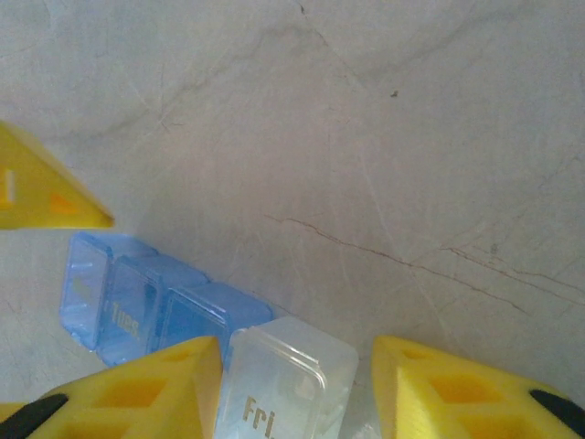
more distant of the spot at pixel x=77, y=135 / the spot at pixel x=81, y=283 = the spot at pixel x=77, y=135
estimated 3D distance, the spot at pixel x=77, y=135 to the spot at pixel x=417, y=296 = 0.177 meters
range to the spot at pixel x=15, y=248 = 0.217 meters
